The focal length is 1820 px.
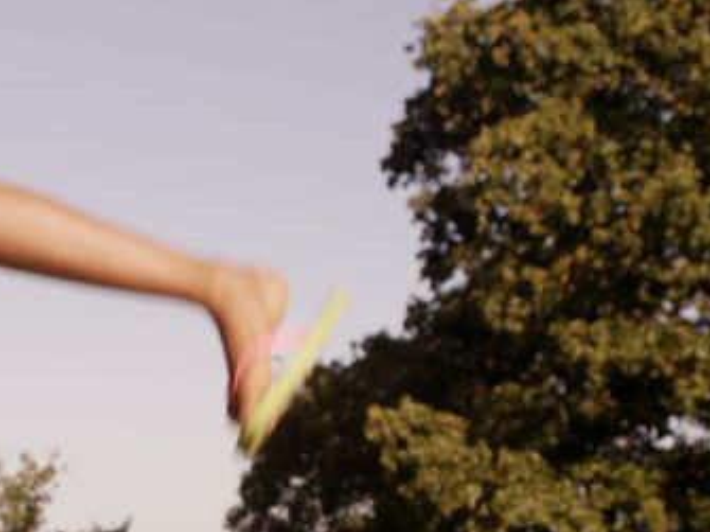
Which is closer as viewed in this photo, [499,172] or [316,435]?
[499,172]

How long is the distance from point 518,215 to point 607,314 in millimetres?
1463

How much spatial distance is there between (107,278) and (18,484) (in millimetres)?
18333

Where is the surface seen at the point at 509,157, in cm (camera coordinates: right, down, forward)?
(171, -122, 2110)

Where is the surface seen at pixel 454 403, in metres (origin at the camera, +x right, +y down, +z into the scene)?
(1.17, 1.66, 22.36)

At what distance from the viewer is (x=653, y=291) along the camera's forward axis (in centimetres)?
2075

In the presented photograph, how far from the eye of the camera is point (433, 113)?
24.2 metres

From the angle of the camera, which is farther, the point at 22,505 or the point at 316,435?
the point at 316,435

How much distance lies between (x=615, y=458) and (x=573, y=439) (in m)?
0.51

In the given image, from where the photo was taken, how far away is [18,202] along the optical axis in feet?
10.3

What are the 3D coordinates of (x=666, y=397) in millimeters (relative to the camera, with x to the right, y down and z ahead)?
(3403, 1461, 21032)

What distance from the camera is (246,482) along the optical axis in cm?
2602

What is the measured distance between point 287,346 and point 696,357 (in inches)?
686

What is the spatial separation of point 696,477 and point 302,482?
5.98 metres

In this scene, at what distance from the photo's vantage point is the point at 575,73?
71.8ft

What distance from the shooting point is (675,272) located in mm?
20474

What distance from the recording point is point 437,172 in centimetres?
2460

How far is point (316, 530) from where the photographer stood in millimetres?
25428

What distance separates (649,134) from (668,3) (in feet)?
6.10

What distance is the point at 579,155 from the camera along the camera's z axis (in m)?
20.9
